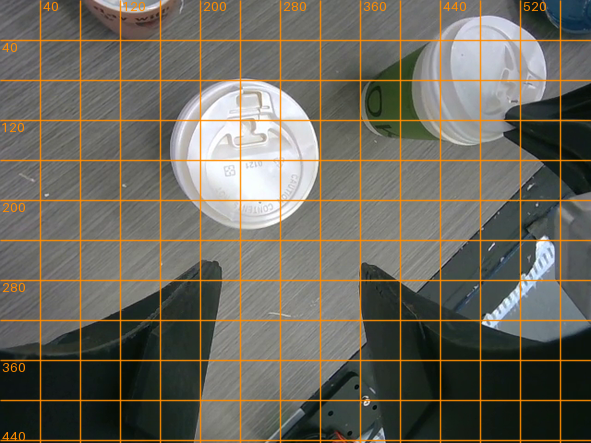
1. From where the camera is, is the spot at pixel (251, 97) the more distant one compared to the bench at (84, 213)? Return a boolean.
False
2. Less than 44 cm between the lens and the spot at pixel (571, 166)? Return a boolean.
True
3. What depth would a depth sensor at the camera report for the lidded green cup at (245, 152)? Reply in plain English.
In this image, the depth of the lidded green cup at (245, 152) is roughly 21.2 cm.
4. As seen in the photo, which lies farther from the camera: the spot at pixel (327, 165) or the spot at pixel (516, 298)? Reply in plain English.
Comparing the spot at pixel (516, 298) and the spot at pixel (327, 165), the more distant object is the spot at pixel (516, 298).
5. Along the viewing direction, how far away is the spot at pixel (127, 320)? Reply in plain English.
The estimated depth of the spot at pixel (127, 320) from the camera is 8.5 cm.
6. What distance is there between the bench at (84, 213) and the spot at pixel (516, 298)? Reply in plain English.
The direct distance between the bench at (84, 213) and the spot at pixel (516, 298) works out to 51.1 cm.
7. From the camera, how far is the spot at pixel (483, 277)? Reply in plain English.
The z-distance from the camera to the spot at pixel (483, 277) is 45.3 cm.
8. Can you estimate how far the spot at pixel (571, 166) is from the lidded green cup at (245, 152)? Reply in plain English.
The segment joining the lidded green cup at (245, 152) and the spot at pixel (571, 166) has a length of 17.7 cm.
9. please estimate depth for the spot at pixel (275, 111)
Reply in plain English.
The camera depth at the spot at pixel (275, 111) is 21.1 cm.
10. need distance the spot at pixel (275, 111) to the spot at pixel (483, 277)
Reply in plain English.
The distance separating the spot at pixel (275, 111) and the spot at pixel (483, 277) is roughly 37.1 cm.
